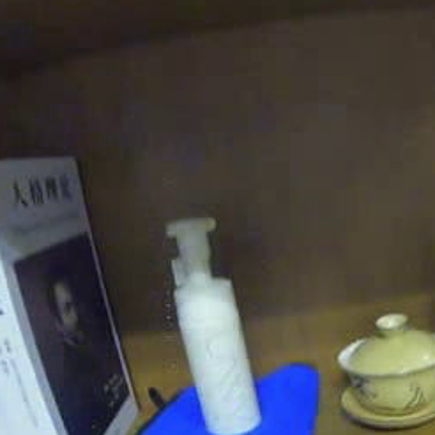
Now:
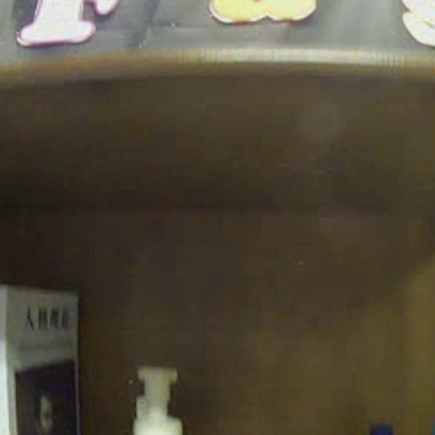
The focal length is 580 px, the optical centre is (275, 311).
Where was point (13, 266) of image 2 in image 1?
out of view
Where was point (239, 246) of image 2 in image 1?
[254, 65]
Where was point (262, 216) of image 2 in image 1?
[273, 26]
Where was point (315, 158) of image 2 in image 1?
out of view
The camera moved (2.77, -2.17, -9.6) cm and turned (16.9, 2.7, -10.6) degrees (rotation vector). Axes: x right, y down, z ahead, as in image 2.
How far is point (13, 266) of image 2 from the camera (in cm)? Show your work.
Match in image 1: out of view, so can't triangulate
Depth by eye ~ 57.2 cm
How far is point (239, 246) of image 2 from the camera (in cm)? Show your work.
Match in image 1: (254, 65)
Lens distortion: too large to triangulate
Depth by eye ~ 58.0 cm
